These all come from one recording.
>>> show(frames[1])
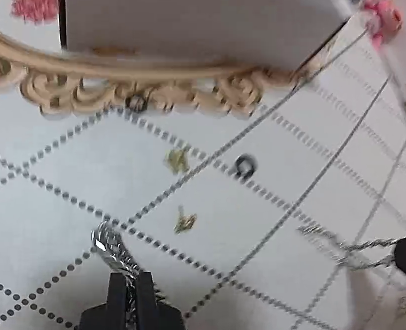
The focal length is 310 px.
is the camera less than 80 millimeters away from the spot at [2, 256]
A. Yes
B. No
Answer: B. No
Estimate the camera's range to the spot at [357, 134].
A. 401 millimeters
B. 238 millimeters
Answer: B. 238 millimeters
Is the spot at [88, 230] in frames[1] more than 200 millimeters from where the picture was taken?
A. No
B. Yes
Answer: A. No
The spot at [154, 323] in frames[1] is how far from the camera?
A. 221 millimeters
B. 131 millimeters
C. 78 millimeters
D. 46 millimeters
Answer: C. 78 millimeters
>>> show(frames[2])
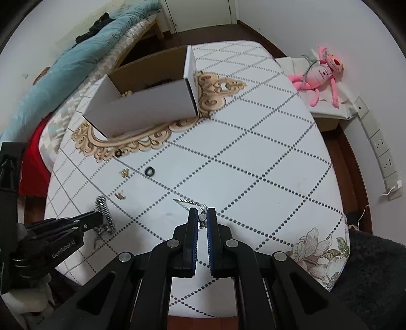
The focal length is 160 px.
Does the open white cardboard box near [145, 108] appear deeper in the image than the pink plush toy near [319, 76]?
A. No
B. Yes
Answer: A. No
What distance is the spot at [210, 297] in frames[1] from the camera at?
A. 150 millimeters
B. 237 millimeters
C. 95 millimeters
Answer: A. 150 millimeters
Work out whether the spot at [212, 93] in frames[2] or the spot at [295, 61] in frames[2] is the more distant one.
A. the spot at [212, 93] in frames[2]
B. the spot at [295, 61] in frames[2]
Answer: B. the spot at [295, 61] in frames[2]
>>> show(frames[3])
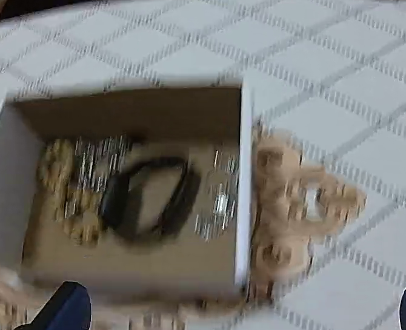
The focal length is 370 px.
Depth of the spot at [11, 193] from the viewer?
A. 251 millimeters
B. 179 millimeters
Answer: A. 251 millimeters
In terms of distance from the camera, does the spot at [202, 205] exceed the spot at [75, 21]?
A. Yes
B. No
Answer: B. No
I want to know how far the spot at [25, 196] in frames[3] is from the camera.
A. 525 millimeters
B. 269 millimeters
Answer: B. 269 millimeters
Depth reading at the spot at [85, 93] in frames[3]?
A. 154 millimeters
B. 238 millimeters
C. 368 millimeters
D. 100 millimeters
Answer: B. 238 millimeters
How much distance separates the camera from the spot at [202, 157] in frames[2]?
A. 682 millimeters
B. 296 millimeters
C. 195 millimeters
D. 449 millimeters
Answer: C. 195 millimeters
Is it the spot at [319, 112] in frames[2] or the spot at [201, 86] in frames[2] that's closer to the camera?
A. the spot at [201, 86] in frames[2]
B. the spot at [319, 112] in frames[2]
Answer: A. the spot at [201, 86] in frames[2]
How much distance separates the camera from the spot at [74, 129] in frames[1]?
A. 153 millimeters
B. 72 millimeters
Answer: A. 153 millimeters
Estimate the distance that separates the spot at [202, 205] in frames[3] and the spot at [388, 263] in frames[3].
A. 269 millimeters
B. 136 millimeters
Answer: B. 136 millimeters
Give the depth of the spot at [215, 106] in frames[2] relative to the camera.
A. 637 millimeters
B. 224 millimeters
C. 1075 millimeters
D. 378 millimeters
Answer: B. 224 millimeters
